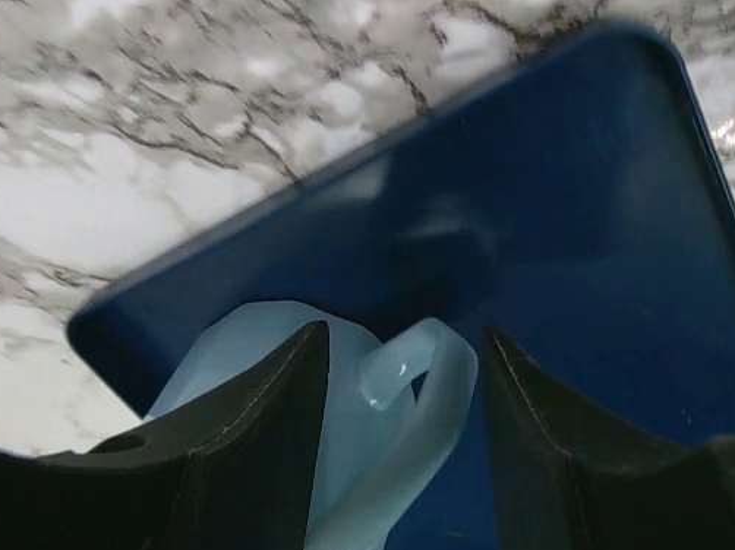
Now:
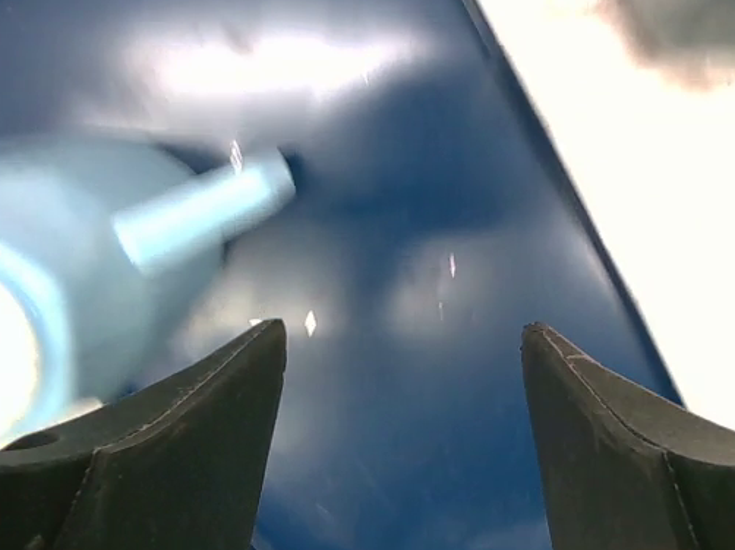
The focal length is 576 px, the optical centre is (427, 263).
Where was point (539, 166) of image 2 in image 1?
out of view
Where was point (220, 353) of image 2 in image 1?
on the gripper
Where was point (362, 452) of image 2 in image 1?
out of view
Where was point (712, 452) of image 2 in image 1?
on the gripper
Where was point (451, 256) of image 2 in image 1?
hidden
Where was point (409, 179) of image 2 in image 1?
hidden
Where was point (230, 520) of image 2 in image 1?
on the gripper
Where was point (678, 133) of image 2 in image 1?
out of view
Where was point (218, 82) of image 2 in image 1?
hidden
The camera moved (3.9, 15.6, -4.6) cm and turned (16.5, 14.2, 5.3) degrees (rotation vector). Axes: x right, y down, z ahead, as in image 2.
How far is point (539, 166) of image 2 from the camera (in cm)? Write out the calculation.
In image 1: out of view, so can't triangulate
Depth ≈ 24.0 cm
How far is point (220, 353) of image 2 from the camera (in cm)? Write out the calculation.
In image 1: it moves with the camera, so can't triangulate
Depth ≈ 11.8 cm
